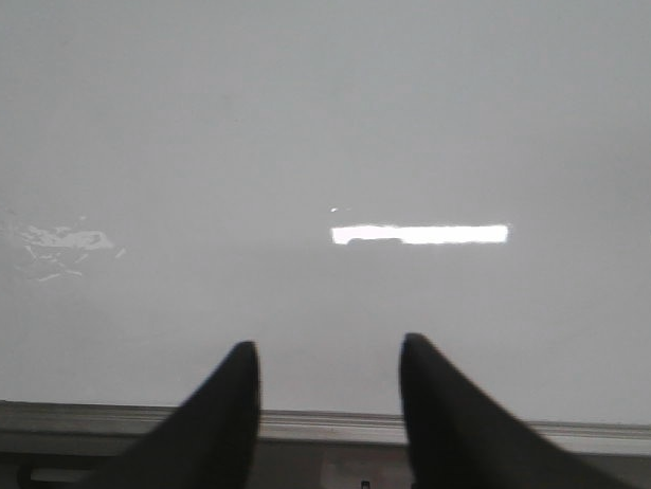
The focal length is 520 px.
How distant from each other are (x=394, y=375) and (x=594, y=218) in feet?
0.51

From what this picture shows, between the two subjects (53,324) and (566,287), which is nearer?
(566,287)

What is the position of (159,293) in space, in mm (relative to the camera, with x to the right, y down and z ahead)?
(-109, 32, 344)

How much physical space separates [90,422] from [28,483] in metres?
0.17

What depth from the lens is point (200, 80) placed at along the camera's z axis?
34.0 centimetres

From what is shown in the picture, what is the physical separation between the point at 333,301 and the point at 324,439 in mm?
86

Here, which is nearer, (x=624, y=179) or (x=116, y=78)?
(x=624, y=179)

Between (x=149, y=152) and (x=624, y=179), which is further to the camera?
(x=149, y=152)

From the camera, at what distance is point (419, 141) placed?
1.066ft

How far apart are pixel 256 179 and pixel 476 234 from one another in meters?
0.14

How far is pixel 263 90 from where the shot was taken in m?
0.34

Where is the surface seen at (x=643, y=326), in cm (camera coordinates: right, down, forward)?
(19.0, 4.9, 31.1)

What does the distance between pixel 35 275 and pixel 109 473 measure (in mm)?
331

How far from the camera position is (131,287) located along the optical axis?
0.35 metres

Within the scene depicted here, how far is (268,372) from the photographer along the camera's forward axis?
0.34 meters

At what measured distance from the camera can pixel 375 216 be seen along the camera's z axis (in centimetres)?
32.9

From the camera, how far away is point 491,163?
1.052ft

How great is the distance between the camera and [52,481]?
452mm

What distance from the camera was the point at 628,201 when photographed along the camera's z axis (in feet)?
1.02

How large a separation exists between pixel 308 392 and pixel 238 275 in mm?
87

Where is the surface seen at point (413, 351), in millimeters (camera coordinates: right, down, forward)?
(18, 22, 105)
